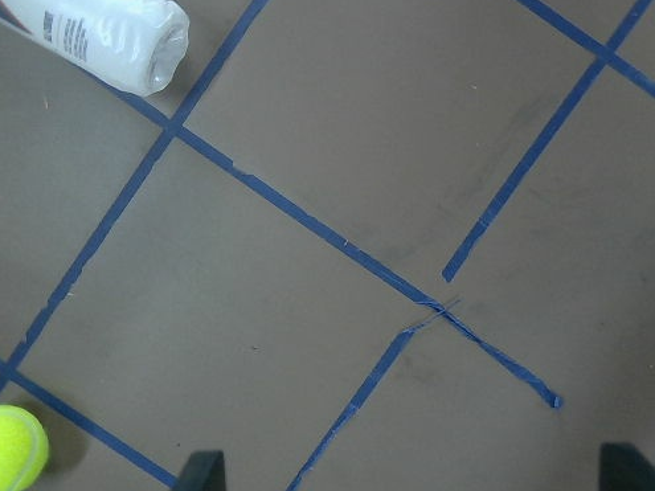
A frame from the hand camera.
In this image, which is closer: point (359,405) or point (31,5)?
Point (31,5).
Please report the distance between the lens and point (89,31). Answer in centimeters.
Approximately 41.2 cm.
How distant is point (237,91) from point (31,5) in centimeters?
Approximately 14.7 cm.
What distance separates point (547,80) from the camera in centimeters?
Approximately 46.4 cm.
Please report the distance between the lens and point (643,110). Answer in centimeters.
Approximately 46.1 cm.
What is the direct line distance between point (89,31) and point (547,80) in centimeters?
Approximately 33.0 cm.
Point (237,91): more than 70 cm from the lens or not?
No.
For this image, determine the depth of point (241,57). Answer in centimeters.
Approximately 47.7 cm.
